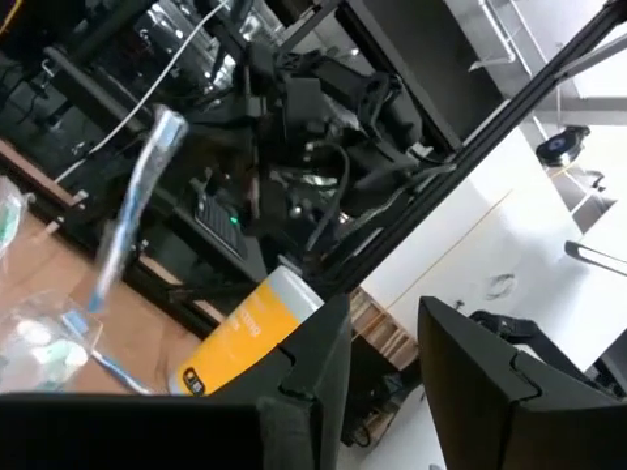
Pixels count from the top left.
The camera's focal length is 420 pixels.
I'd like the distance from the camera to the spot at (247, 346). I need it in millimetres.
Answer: 532 mm
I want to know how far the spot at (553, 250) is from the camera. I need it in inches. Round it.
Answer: 135 in
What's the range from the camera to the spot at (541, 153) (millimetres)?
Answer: 3282 mm
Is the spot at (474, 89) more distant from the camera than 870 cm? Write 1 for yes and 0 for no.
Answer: 0
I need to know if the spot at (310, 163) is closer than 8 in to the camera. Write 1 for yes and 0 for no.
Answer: 0
